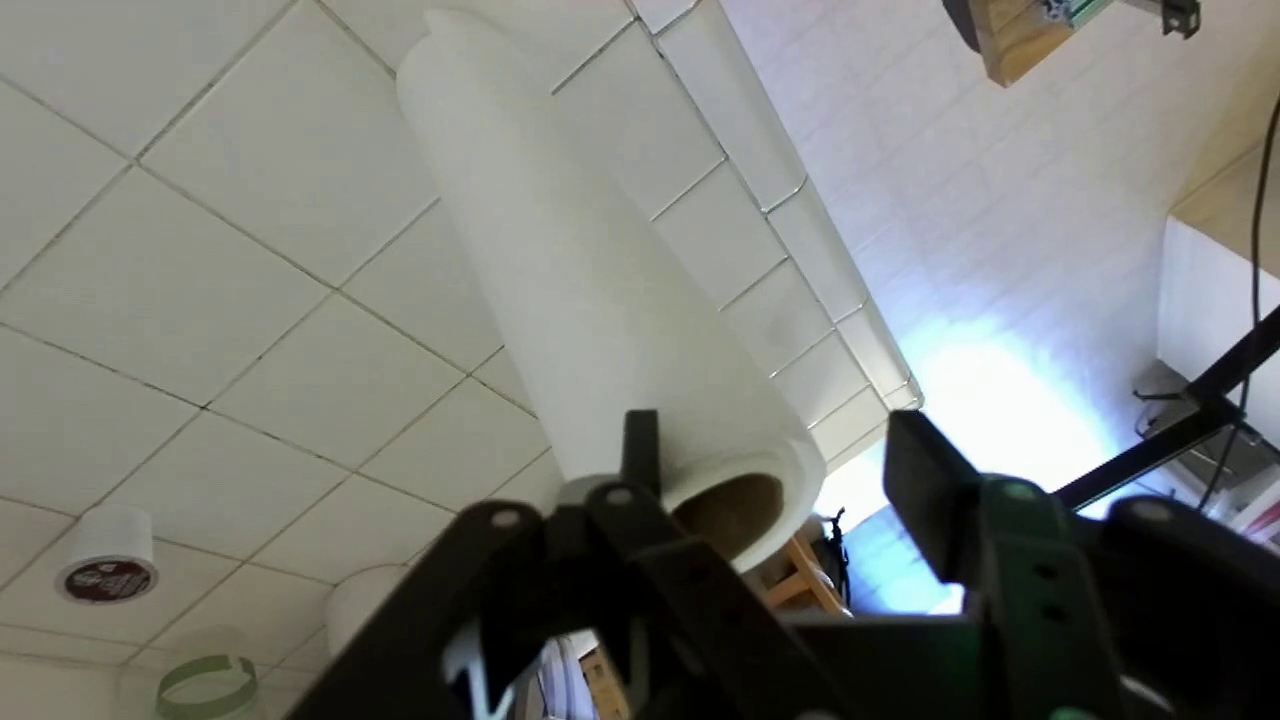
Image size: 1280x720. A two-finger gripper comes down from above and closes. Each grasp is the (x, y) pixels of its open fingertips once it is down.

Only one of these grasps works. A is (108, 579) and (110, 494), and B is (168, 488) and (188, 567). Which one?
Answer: A

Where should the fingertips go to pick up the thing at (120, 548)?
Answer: [[39, 541], [180, 536]]

